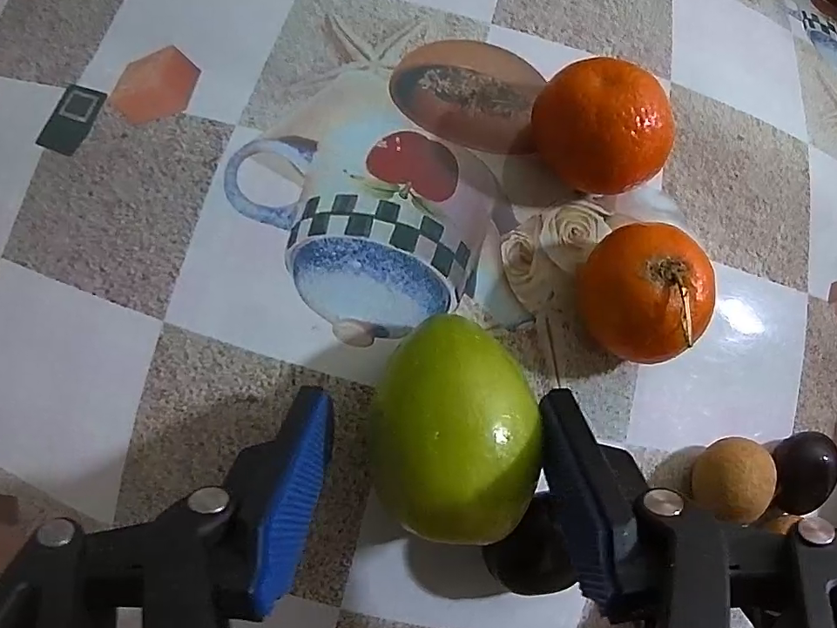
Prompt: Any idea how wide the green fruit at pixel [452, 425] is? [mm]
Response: 37

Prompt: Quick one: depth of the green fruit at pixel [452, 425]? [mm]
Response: 103

